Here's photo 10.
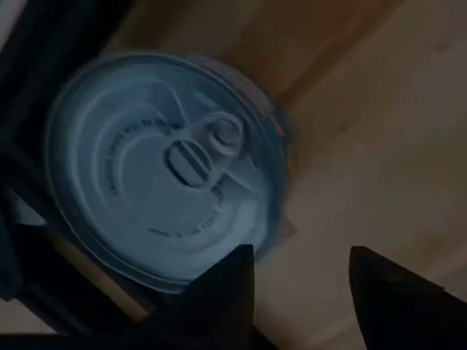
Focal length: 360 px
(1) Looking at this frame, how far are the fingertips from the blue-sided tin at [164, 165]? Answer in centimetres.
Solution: around 5.8 centimetres
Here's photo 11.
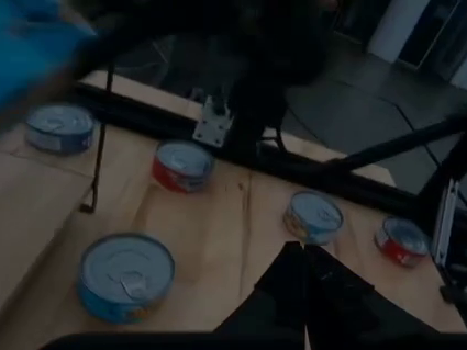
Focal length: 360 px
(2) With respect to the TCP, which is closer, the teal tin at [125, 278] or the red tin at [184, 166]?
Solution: the teal tin
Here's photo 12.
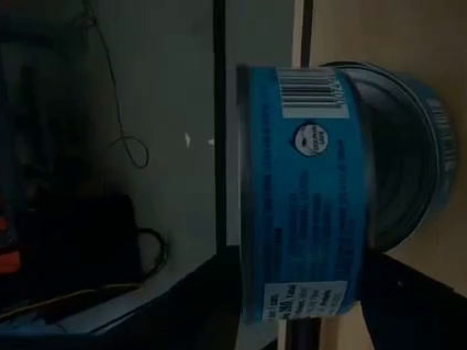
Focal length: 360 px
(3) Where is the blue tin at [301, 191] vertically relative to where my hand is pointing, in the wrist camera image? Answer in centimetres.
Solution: up 2.6 centimetres
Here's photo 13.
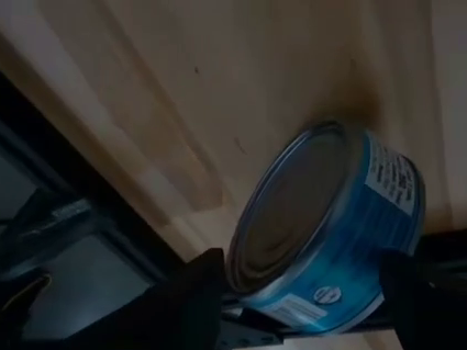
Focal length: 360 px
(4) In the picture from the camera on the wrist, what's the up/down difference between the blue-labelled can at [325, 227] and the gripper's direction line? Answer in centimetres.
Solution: up 1.4 centimetres
